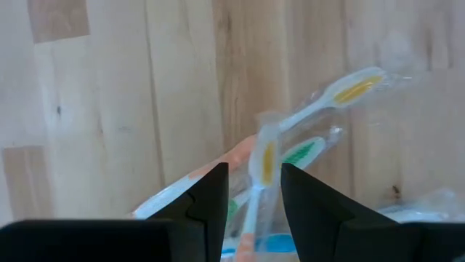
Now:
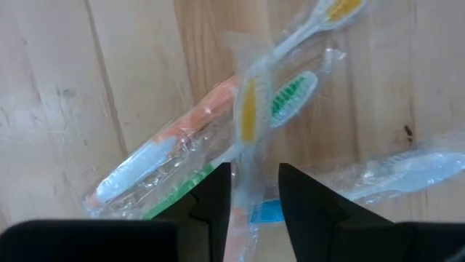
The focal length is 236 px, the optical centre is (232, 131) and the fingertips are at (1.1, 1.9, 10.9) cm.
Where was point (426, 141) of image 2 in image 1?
[411, 199]
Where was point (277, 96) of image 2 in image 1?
[290, 153]
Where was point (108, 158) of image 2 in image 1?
[149, 185]
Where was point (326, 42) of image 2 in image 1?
[334, 118]
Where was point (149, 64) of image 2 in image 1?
[193, 116]
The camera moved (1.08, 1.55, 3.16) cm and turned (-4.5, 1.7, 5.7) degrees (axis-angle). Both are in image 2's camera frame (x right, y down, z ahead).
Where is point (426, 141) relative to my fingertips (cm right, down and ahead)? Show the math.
Same point in image 1: (411, 199)
Lens distortion: small
With the camera's turn undone = (411, 199) rotated by (4.5, -1.7, -5.7) degrees = (402, 161)
Parallax in x = 402 − 426 = -24 px
Pixels from centre = 402 − 232 = 170 px
Depth = (focal length × move right − pixels from centre × move ahead) / parallax = (236 × 1.08 − 170 × 3.16) / (-24) = (254.88 − 537.2) / (-24) = -282.32 / (-24) = 11.8 cm
Right of the camera = (x − centre x) × depth / focal length = (426 − 232) × 11.8 / 236 = 9.7 cm
Down from the camera = (y − centre y) × depth / focal length = (141 − 131) × 11.8 / 236 = 0.5 cm
Offset = (right, down, depth) − fingertips = (9.7, 0.5, 11.8) − (1.1, 1.9, 10.9) = (8.6, -1.4, 0.9) cm
Would the fingertips close on that exact spot? no
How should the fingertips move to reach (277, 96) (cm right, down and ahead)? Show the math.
Same point in image 1: (290, 153)
Lens distortion: small
With the camera's turn undone = (290, 153) rotated by (4.5, -1.7, -5.7) degrees = (283, 129)
Parallax in y = 129 − 96 = 33 px
Pixels from centre = 129 − 131 = -2 px
Depth = (focal length × move down − pixels from centre × move ahead) / parallax = (236 × 1.55 − (-2) × 3.16) / 33 = (365.8 − (-6.32)) / 33 = 372.12 / 33 = 11.3 cm
Right of the camera = (x − centre x) × depth / focal length = (277 − 232) × 11.3 / 236 = 2.2 cm
Down from the camera = (y − centre y) × depth / focal length = (96 − 131) × 11.3 / 236 = -1.7 cm
Offset = (right, down, depth) − fingertips = (2.2, -1.7, 11.3) − (1.1, 1.9, 10.9) = (1.1, -3.6, 0.4) cm
Would the fingertips close on that exact spot? no
